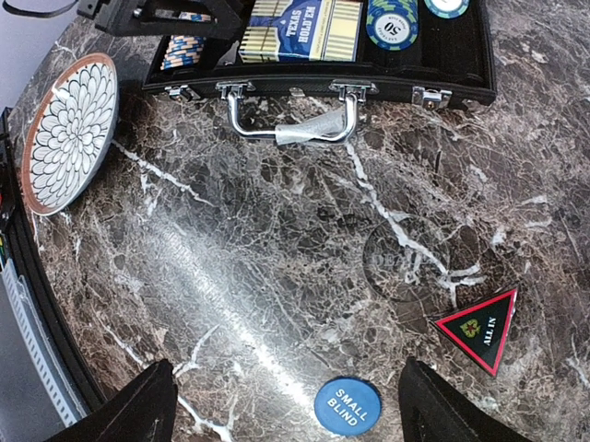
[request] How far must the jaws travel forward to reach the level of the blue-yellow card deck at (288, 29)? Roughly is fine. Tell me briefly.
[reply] The blue-yellow card deck at (288, 29): 0.20 m.
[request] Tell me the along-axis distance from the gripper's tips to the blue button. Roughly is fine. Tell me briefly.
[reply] 0.06 m from the fingertips.
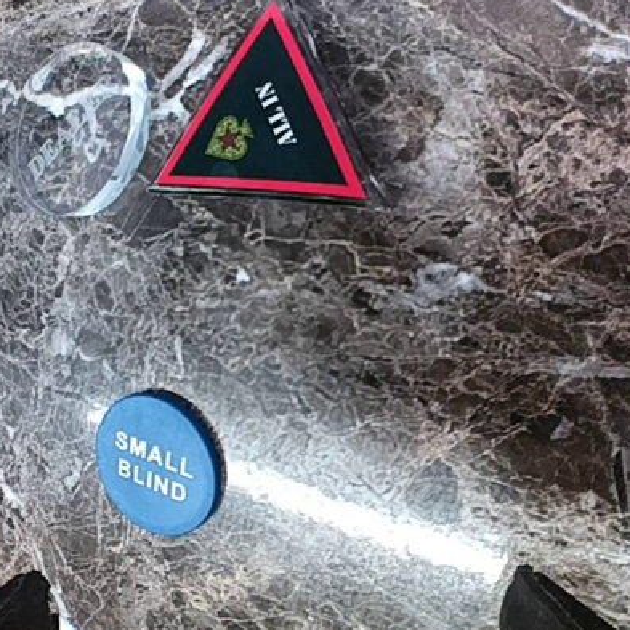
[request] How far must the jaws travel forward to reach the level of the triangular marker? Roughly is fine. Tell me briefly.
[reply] The triangular marker: 0.08 m.
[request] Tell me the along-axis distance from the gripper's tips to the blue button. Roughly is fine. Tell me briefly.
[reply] 0.07 m from the fingertips.
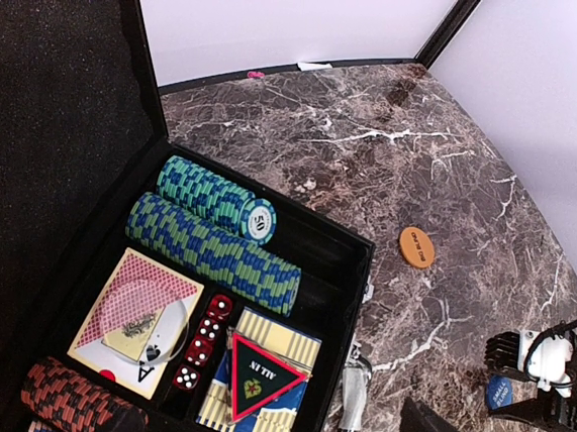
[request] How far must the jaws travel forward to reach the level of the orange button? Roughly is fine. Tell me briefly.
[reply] The orange button: 0.26 m.
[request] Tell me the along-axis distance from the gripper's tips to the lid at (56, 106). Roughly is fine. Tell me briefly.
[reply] 0.12 m from the fingertips.
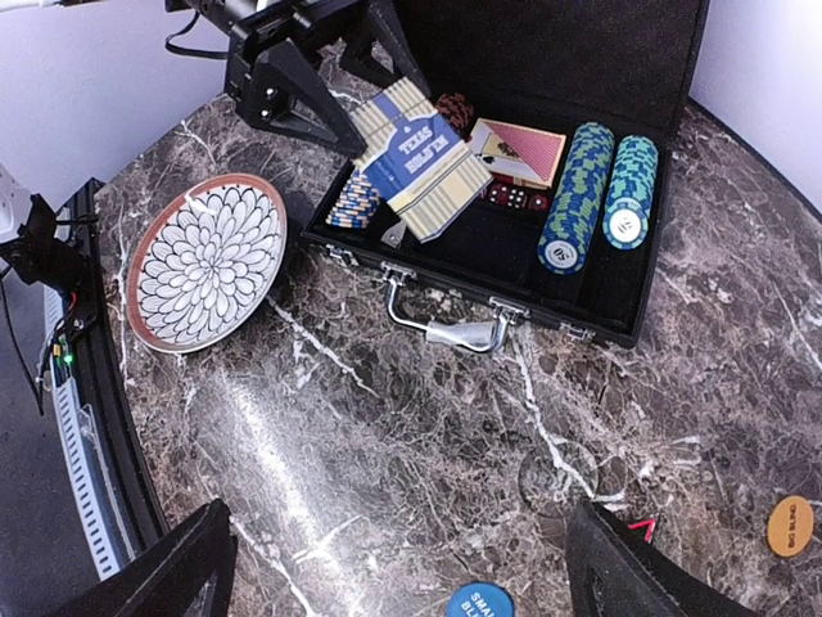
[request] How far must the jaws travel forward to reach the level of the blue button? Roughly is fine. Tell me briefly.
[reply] The blue button: 0.09 m.
